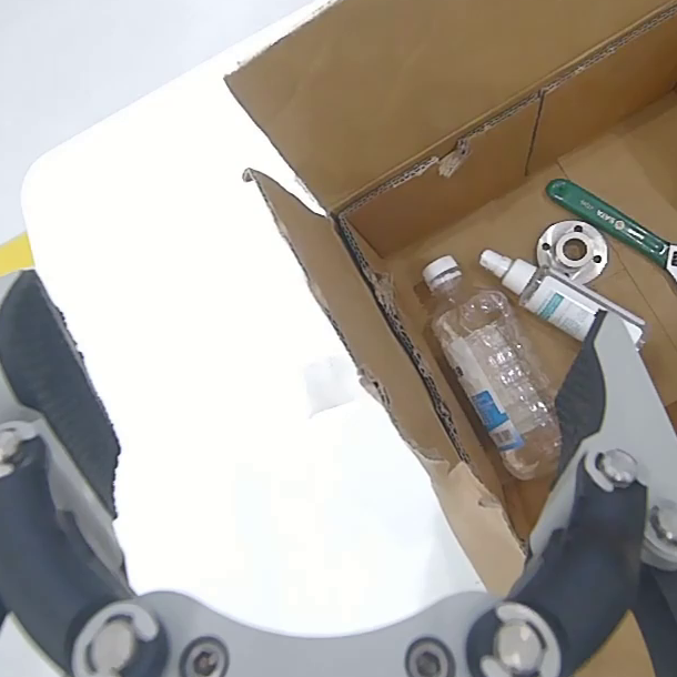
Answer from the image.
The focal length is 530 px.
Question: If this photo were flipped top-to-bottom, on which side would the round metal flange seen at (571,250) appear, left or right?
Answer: Right

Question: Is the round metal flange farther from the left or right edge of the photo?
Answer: Left

